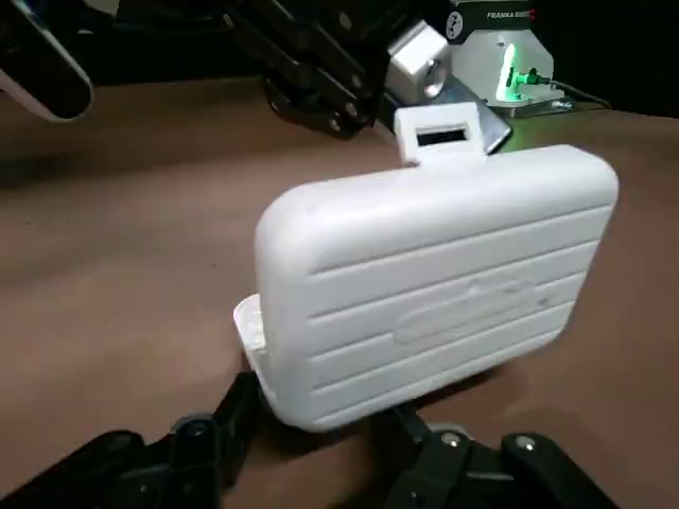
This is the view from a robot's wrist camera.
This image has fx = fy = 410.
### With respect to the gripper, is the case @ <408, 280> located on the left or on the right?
Confirmed: right.

